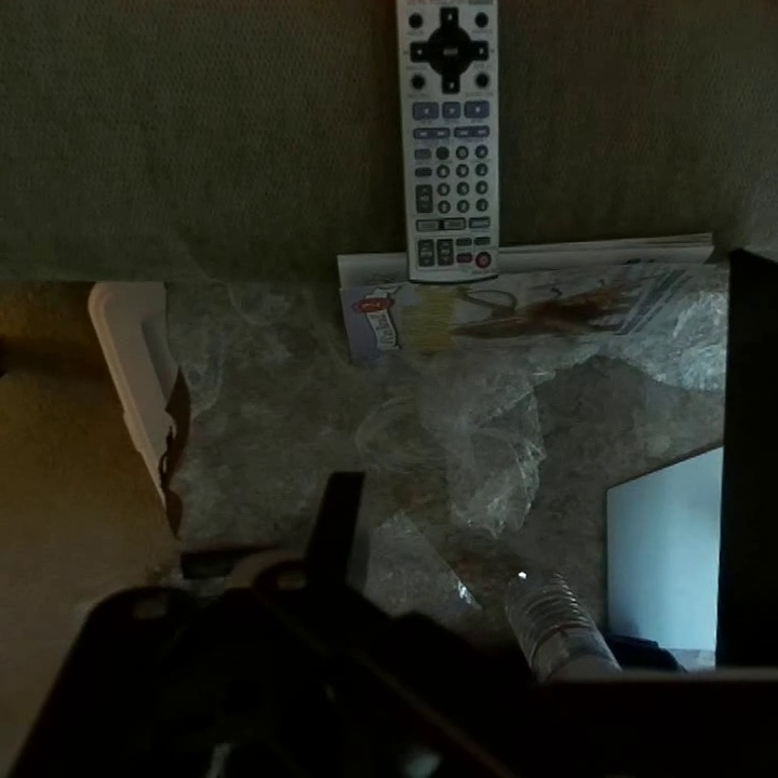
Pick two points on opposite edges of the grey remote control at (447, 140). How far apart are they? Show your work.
True span ≈ 4.9 cm
Endpoints: (403, 141), (497, 140)
Apparent span = √((497 - 403)² + (141 - 140)²) = 94 px
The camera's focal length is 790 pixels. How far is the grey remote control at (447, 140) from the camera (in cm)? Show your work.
Distance = focal length × true span / apparent span = 790 × 4.9 / 94 = 41.2 cm
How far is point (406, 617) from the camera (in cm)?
9.7
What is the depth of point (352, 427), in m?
0.642
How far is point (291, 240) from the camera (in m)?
0.458
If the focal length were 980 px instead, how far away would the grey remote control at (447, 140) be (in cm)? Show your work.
Distance = focal length × true span / apparent span = 980 × 4.9 / 94 = 51.1 cm
